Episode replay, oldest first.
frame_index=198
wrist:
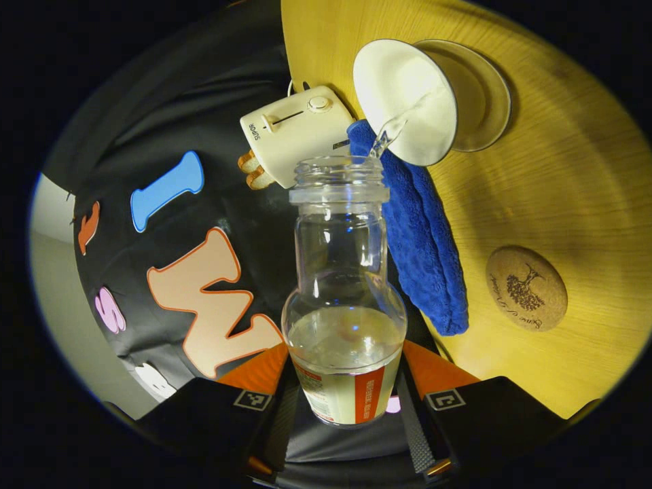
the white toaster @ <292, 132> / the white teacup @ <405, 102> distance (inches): 7.2
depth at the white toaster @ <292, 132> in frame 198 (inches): 9.8
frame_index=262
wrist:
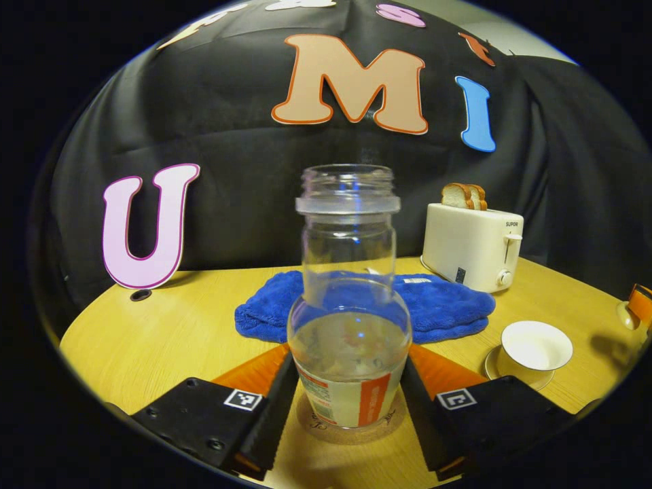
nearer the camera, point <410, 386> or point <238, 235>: point <410, 386>
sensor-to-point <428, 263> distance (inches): 17.0
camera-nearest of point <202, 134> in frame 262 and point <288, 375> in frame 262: point <288, 375> in frame 262
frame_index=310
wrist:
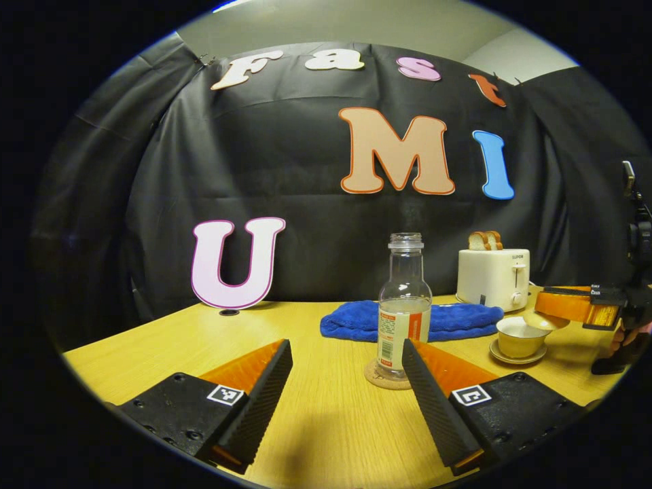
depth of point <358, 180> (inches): 22.2
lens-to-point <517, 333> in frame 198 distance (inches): 6.6
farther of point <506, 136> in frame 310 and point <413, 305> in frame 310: point <506, 136> in frame 310
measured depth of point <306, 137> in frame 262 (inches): 15.0
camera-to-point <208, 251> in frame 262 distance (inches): 17.2
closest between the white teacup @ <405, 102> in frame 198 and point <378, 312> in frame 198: point <378, 312> in frame 198
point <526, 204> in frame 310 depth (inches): 20.1
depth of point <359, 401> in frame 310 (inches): 6.6
